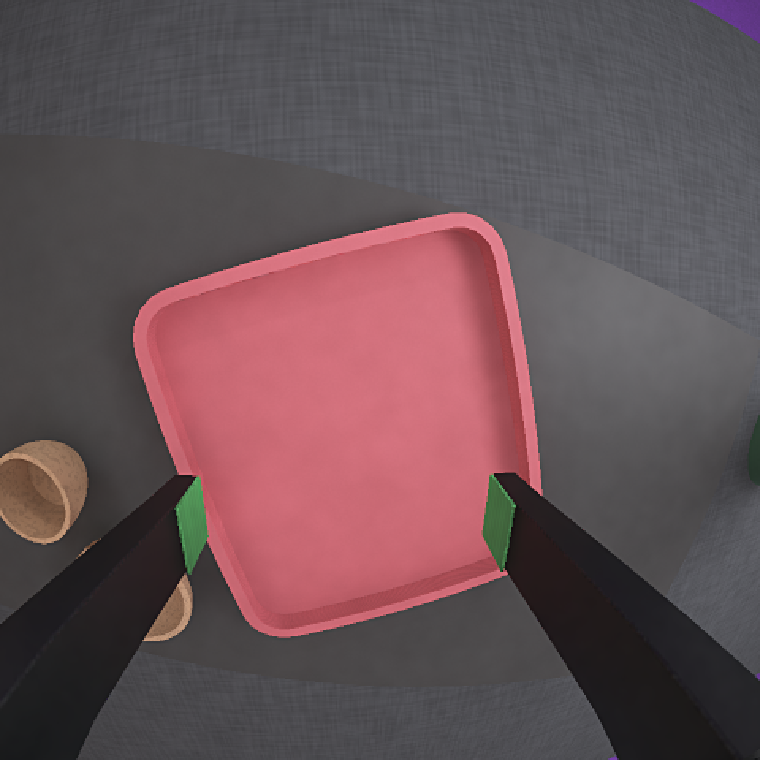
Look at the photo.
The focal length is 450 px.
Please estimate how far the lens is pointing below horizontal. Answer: 74°.
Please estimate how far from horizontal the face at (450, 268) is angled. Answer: 0°.
